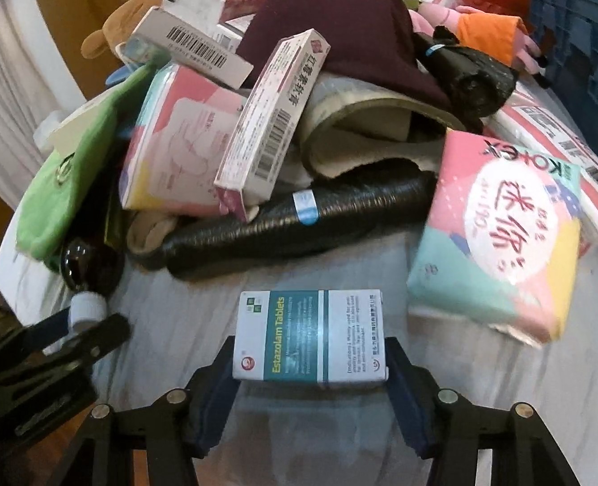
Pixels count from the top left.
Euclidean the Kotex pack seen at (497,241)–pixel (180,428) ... 0.126 m
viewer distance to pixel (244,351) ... 0.099 m
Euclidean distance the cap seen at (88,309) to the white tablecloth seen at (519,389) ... 0.238 m
